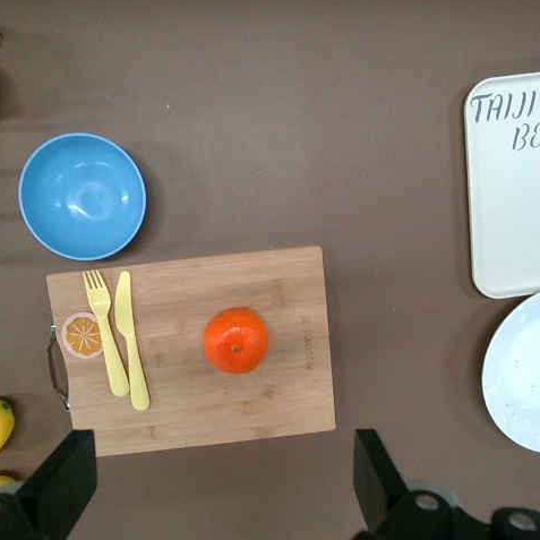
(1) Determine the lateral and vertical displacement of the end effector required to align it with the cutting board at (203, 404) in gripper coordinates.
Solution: Go 0.053 m left and 0.135 m down.
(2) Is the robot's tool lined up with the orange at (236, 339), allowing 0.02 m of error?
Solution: no
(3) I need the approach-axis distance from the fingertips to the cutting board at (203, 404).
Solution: About 0.372 m, forward only.
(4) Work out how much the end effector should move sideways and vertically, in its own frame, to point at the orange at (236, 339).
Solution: It's 0.009 m left and 0.036 m down in the gripper's frame.
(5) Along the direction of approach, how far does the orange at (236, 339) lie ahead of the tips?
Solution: That'd be 0.310 m.
